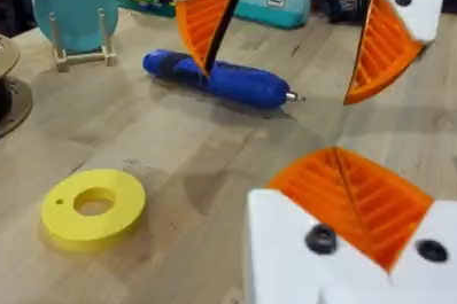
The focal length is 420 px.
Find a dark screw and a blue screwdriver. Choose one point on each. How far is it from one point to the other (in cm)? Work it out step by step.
Dark screw: at (318, 246), depth ≈ 10.8 cm
Blue screwdriver: at (249, 85), depth ≈ 51.3 cm
Difference in the image plane ≈ 9.4 cm
Depth difference = 51.3 − 10.8 = 40.5 cm
Total distance = √(difference in the image plane² + depth difference²) = √(9.4² + 40.5²) = 41.6 cm
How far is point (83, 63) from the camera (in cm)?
61.8
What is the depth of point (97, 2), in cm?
61.0
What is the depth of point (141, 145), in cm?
46.4
